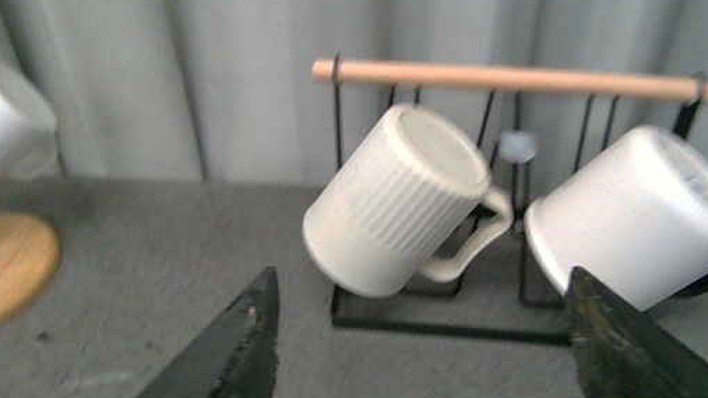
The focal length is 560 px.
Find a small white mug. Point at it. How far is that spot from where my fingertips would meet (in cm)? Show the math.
Where the fingertips would meet: pixel (411, 281), depth ≈ 10.0 cm
Small white mug: pixel (415, 178), depth ≈ 29.5 cm
Forward = object depth - fingertip depth = 29.5 - 10.0 = 19.5 cm
Right of the fingertips ≈ 1.7 cm
Down from the fingertips ≈ -1.1 cm
Straight-line distance = √(forward² + right² + down²) = √(19.5² + 1.7² + (-1.1)²) = 19.6 cm
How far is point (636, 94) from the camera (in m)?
0.330
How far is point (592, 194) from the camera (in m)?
0.309
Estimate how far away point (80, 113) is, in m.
0.495
